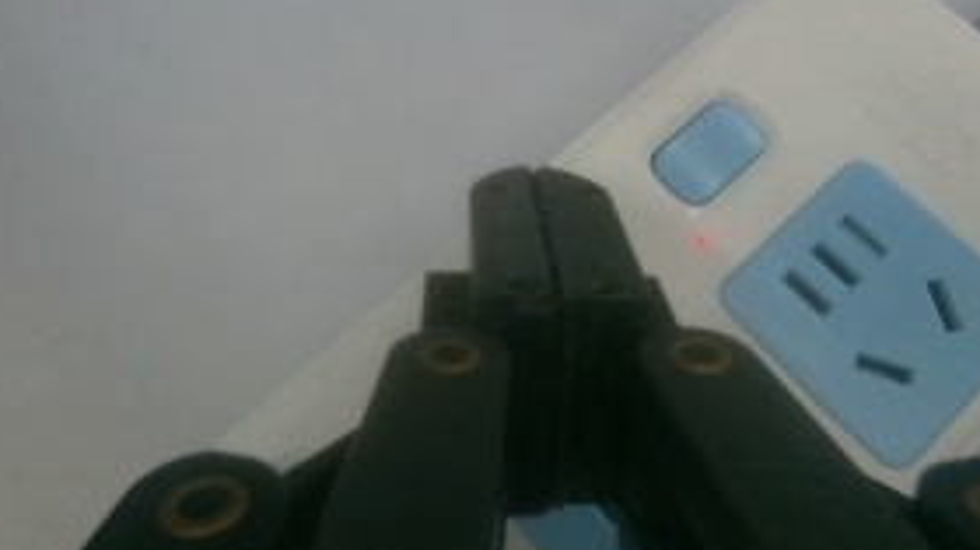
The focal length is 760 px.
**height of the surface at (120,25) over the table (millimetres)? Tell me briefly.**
The surface at (120,25) is 0 millimetres above the table.

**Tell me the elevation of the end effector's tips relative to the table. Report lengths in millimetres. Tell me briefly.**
The fingertips are 31 millimetres off the table.

